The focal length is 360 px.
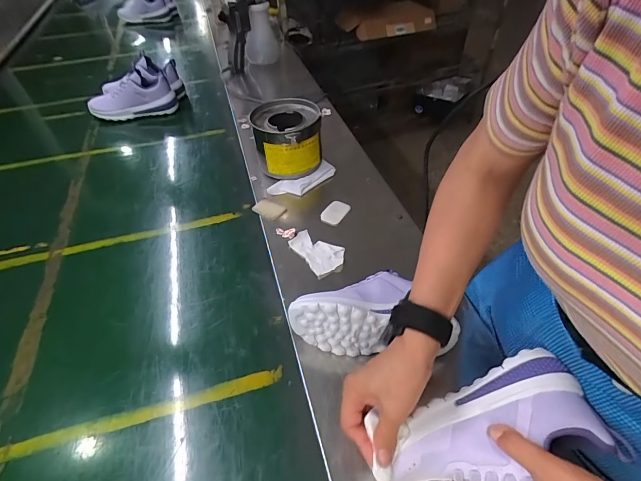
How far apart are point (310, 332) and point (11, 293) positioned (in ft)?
1.748

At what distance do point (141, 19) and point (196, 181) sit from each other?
1275 mm

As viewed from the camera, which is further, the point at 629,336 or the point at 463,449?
the point at 463,449

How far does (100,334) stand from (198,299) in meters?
0.148

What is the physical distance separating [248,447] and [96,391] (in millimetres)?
233

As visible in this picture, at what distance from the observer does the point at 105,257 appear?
0.641 m

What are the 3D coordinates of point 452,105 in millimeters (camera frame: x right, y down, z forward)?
(737, -750, 1995)

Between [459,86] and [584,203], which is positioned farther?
[459,86]

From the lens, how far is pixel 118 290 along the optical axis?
1.923 feet

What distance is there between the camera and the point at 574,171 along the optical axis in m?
0.211

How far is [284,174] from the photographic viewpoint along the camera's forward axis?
2.408 ft

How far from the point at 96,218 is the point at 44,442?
1.486 ft

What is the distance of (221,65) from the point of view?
120.9 centimetres

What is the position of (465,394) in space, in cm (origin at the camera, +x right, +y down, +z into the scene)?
(14.4, 15.2, 35.5)

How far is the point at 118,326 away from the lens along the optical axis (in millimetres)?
549

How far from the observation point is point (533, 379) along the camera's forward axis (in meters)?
0.333

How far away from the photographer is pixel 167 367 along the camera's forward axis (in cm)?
50.3

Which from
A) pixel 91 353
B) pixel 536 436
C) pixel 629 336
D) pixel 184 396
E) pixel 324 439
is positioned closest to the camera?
pixel 629 336

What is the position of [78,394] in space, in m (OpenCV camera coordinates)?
(-0.329, 0.209, 0.486)

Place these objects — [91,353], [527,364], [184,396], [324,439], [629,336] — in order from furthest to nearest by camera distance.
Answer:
[91,353]
[184,396]
[324,439]
[527,364]
[629,336]

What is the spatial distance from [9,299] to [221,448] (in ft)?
1.514

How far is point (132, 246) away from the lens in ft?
2.195
